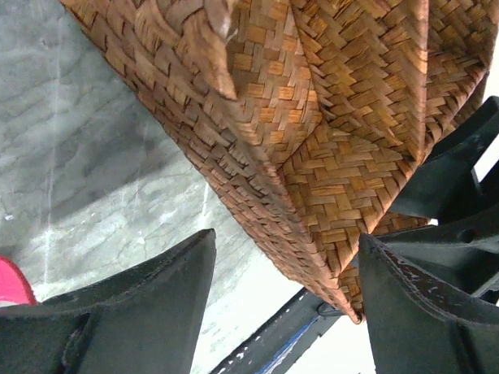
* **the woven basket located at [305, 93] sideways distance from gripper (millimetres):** 8 to the right
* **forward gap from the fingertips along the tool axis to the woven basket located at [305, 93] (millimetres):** 103
